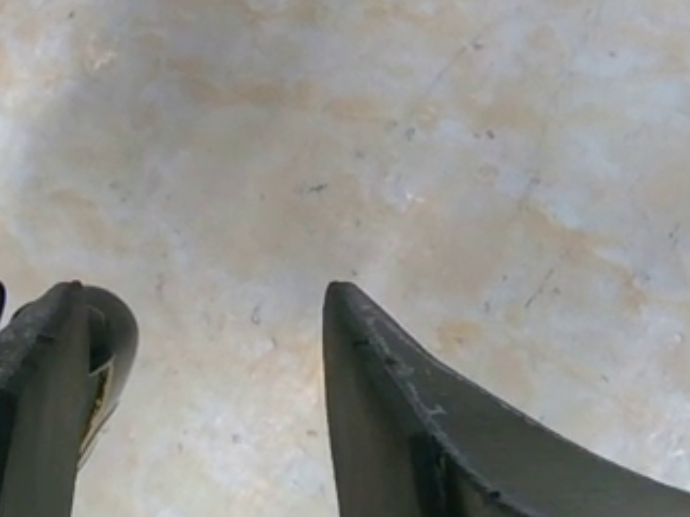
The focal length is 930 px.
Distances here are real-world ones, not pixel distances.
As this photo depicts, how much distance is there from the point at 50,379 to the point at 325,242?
239 millimetres

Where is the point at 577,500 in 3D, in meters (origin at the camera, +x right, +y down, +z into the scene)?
(0.017, 0.017, 0.071)

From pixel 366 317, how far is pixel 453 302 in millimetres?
216

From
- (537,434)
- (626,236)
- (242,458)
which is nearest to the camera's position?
(537,434)

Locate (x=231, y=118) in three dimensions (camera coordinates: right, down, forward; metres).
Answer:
(-0.044, -0.053, 0.348)

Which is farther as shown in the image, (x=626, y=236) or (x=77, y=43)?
(x=77, y=43)

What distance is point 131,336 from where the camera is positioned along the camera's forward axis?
0.587 feet

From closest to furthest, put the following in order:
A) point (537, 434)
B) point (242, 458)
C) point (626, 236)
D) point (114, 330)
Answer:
point (537, 434), point (114, 330), point (626, 236), point (242, 458)

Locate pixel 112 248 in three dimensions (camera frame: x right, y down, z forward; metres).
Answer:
(-0.092, -0.004, 0.356)

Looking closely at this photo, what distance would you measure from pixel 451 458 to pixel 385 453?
0.049 feet

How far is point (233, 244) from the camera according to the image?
0.349 m

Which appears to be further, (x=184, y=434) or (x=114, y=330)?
(x=184, y=434)

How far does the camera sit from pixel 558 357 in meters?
0.335

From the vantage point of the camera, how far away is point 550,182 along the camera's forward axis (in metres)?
0.333

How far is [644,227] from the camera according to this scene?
1.080ft

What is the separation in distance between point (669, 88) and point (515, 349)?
0.104m

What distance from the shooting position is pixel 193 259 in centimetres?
35.1

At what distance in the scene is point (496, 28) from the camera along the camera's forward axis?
1.093 feet

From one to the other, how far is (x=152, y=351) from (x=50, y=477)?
0.248 m

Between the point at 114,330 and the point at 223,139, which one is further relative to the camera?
the point at 223,139

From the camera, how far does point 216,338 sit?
35.1cm

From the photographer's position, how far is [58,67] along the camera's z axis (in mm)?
356

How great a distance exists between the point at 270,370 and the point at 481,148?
112 mm
